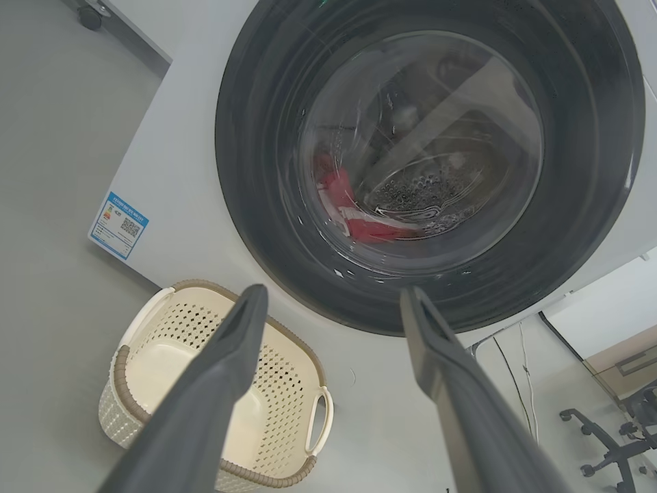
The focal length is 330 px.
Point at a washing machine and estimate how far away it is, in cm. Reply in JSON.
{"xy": [462, 148], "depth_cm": 40.0}
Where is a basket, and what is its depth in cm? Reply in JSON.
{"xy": [267, 456], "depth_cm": 44.2}
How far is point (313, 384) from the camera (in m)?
0.48
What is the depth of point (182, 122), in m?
0.38
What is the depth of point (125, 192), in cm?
43.5
